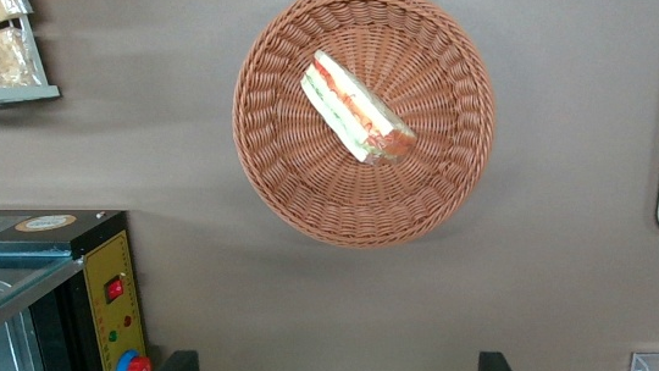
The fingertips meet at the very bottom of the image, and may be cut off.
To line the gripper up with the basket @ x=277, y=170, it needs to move 10.8 centimetres to the left.
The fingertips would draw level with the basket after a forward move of 42.4 centimetres.
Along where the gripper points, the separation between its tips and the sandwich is 33.6 centimetres.
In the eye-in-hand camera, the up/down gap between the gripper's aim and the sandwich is 9.6 centimetres up.
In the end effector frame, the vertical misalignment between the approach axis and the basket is 2.8 centimetres up.
